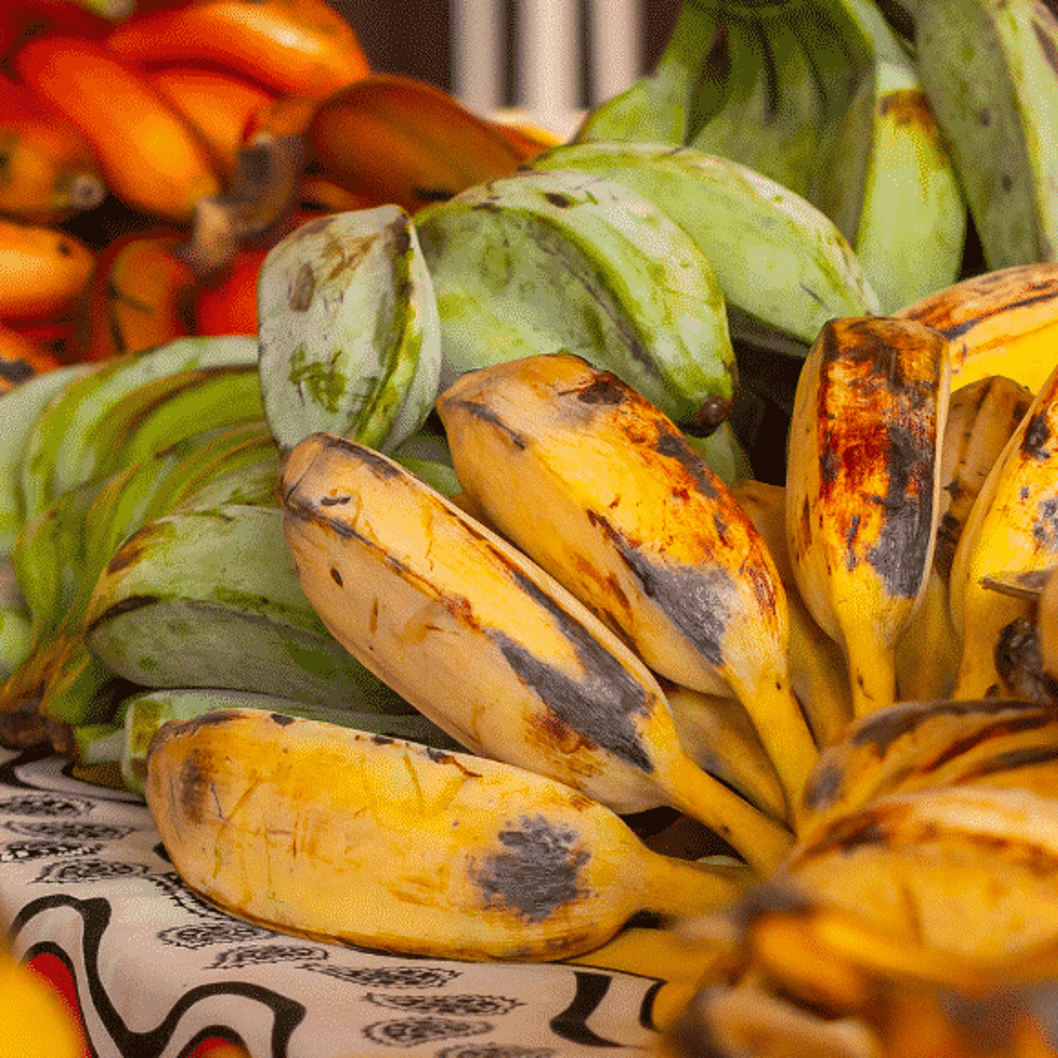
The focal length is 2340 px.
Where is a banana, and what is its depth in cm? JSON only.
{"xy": [404, 841], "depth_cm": 56.3}
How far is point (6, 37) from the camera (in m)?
1.060
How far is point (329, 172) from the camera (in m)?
1.043
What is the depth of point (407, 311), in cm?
62.1
